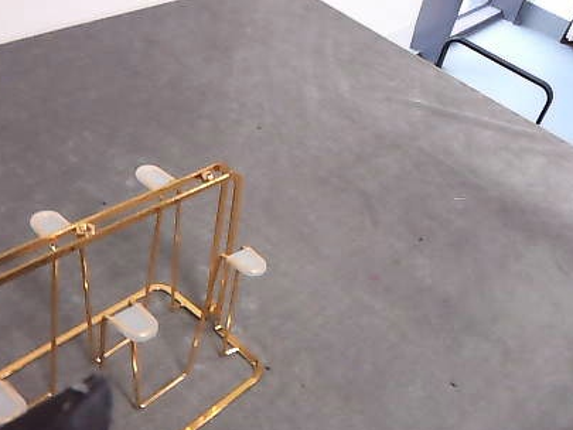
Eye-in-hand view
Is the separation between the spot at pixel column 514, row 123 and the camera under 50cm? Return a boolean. False
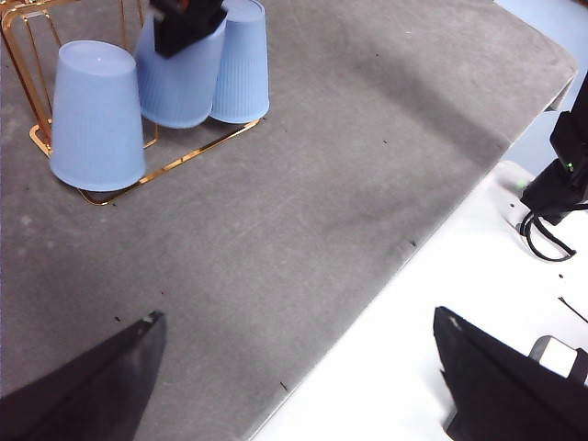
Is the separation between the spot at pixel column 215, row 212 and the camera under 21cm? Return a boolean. False
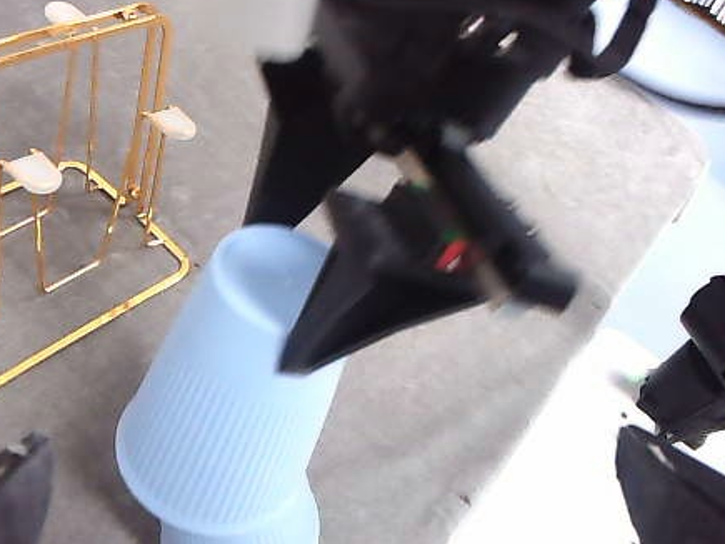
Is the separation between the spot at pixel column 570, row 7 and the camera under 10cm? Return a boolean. False
